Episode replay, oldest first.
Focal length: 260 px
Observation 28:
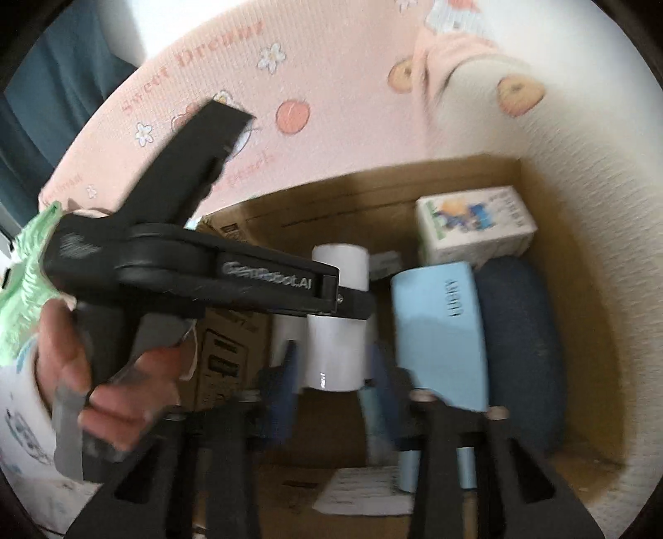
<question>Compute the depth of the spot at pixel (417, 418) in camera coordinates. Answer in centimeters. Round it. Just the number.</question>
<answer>7</answer>
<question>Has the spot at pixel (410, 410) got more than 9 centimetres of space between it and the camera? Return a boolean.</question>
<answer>false</answer>
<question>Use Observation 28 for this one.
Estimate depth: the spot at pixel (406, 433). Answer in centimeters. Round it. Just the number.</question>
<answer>6</answer>
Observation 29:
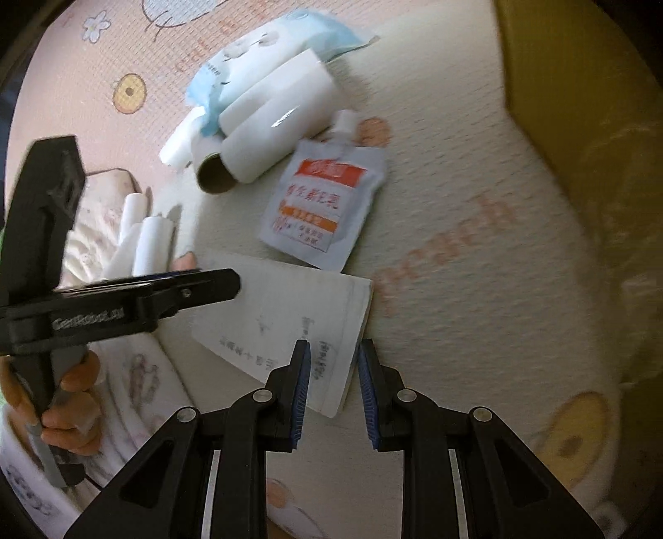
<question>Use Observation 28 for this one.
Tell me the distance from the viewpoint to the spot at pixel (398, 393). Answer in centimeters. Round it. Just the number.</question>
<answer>8</answer>
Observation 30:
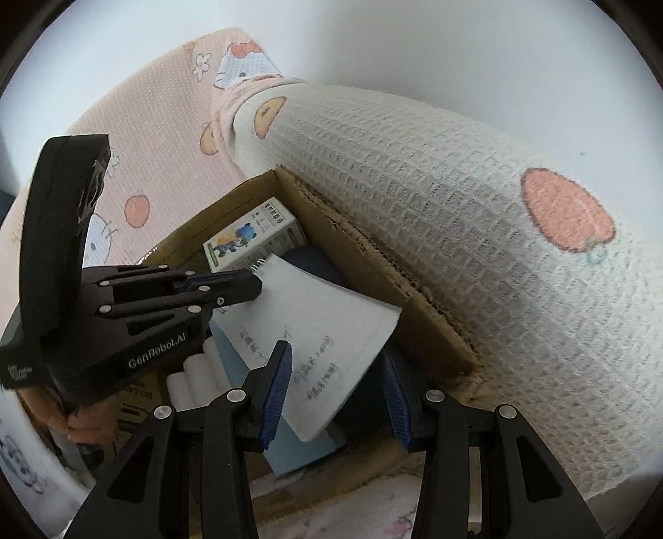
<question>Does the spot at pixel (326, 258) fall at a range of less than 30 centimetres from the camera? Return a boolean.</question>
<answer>true</answer>
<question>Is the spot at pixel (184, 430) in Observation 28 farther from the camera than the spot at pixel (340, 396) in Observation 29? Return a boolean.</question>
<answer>false</answer>
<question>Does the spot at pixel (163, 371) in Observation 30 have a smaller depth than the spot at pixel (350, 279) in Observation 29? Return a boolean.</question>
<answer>false</answer>
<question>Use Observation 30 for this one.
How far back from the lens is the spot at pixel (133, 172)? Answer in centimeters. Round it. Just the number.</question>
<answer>35</answer>
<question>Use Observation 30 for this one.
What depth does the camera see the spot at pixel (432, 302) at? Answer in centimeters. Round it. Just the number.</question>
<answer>13</answer>
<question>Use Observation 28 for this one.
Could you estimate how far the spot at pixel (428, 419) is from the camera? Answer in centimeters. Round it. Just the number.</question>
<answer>7</answer>
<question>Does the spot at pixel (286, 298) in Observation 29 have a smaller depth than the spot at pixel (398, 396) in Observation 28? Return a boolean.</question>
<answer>false</answer>
